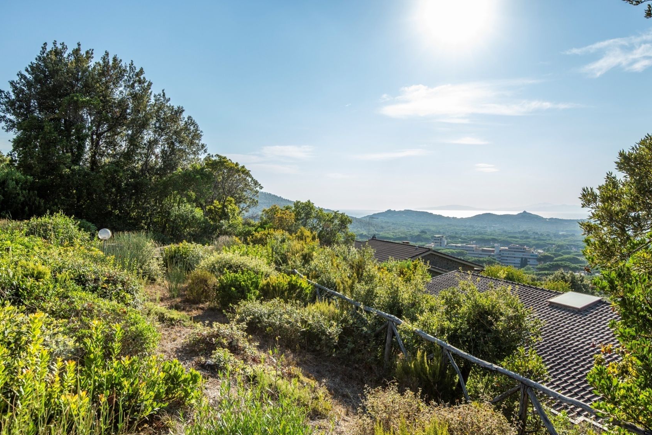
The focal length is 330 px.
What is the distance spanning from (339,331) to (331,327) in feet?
0.48

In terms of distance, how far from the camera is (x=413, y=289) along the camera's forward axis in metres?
5.59

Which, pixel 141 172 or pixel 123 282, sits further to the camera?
pixel 141 172

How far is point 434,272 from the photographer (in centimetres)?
2216

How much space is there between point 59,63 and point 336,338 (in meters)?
19.3

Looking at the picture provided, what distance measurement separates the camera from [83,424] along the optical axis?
186 cm

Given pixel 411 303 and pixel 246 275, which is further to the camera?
pixel 246 275

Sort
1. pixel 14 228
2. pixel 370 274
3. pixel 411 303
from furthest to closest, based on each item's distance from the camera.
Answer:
pixel 14 228 > pixel 370 274 > pixel 411 303

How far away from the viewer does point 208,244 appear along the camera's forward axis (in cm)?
1204

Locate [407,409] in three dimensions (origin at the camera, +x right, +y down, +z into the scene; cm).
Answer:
(70, 164, 282)

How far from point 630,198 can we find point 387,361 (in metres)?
3.55

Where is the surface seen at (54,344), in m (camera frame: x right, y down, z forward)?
(-2.20, 1.03, 2.79)

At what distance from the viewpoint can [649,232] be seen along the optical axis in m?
2.69

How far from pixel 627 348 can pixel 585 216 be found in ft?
6.92

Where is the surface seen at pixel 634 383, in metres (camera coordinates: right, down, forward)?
(1.83, 0.98, 1.88)

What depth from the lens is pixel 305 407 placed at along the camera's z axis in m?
3.24

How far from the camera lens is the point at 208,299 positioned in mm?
6954

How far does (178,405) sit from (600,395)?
314cm

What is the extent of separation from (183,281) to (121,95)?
573 inches

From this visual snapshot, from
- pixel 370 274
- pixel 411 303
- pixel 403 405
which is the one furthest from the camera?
pixel 370 274

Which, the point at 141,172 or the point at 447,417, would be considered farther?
the point at 141,172

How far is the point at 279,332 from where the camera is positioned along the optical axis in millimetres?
5386

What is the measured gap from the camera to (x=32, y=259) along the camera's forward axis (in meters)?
4.65
